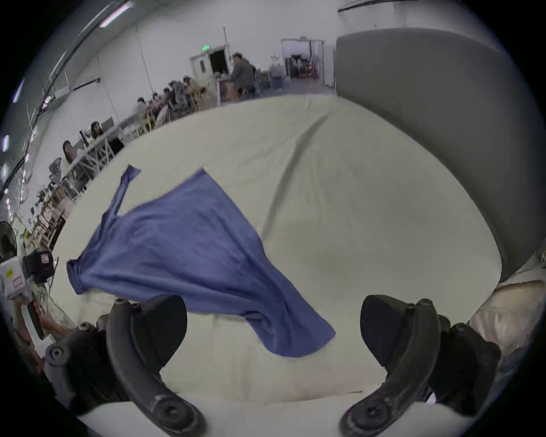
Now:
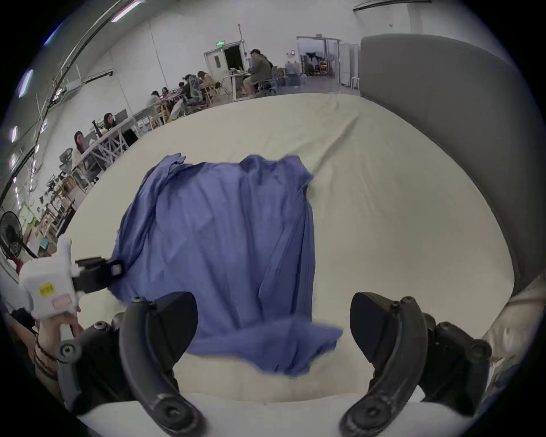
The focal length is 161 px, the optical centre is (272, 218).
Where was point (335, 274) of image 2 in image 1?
[274, 259]
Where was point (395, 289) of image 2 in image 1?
[339, 275]
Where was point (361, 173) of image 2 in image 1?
[316, 168]
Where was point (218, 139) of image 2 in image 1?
[193, 146]
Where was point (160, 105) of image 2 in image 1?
[146, 112]
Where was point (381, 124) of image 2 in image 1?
[350, 121]
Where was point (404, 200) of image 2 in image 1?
[358, 189]
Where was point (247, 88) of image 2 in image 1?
[231, 92]
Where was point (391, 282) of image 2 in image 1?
[334, 268]
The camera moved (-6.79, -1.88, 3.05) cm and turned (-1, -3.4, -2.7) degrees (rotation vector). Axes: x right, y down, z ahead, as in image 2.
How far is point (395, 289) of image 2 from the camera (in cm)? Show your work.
Same point in image 1: (339, 275)
Lens distortion: too large to triangulate
Depth by eye ≈ 16.3 cm
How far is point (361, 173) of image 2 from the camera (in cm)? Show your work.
Same point in image 1: (316, 168)
Lens distortion: too large to triangulate
Depth by eye ≈ 30.8 cm
